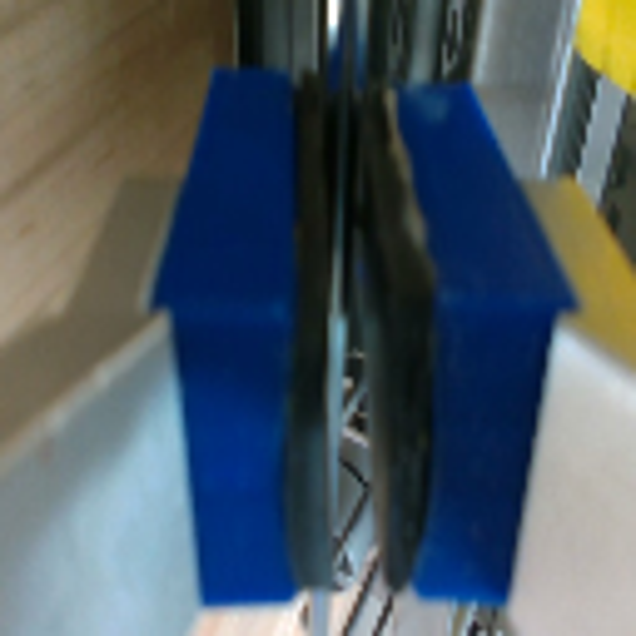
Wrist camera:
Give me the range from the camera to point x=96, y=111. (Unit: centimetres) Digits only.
15.4
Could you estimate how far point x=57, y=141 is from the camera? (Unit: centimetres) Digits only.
14.9
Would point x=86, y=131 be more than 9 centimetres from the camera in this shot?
yep
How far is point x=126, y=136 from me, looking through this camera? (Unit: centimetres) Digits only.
16.3
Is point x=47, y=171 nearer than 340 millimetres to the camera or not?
yep
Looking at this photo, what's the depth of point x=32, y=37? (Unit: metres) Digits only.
0.138
